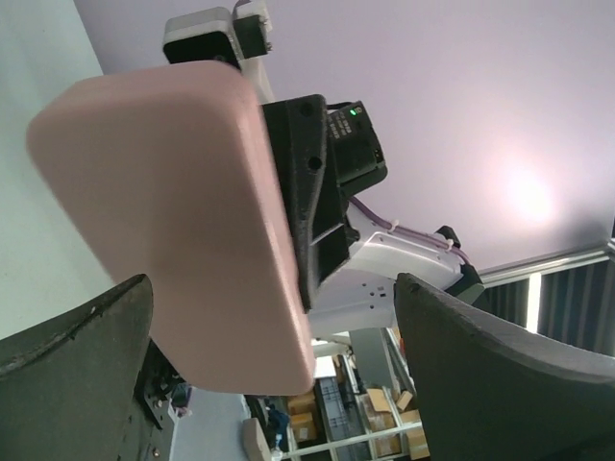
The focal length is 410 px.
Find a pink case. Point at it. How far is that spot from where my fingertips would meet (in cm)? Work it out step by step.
Where the fingertips would meet: at (272, 281), depth ≈ 14.9 cm
Pink case: at (148, 139), depth ≈ 11.7 cm
Forward = object depth - fingertip depth = 11.7 - 14.9 = -3.2 cm
Right of the fingertips ≈ -3.5 cm
Down from the fingertips ≈ -4.4 cm
Total distance = sqrt(forward^2 + right^2 + down^2) = sqrt((-3.2)^2 + (-3.5)^2 + (-4.4)^2) = 6.5 cm
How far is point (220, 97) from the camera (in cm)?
11.0
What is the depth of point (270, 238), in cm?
13.9
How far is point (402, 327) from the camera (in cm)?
13.8
